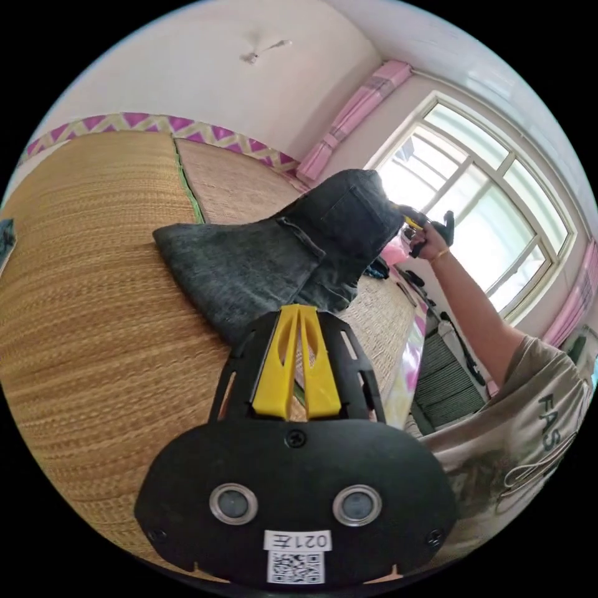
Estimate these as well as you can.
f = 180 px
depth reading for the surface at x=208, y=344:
0.28 meters
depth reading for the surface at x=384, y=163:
1.72 meters
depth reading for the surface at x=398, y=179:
1.71 meters
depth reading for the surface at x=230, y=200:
0.67 meters
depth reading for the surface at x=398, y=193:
1.77 meters
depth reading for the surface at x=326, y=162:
2.01 meters
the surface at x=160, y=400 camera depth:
0.18 meters
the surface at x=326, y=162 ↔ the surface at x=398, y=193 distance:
1.09 meters
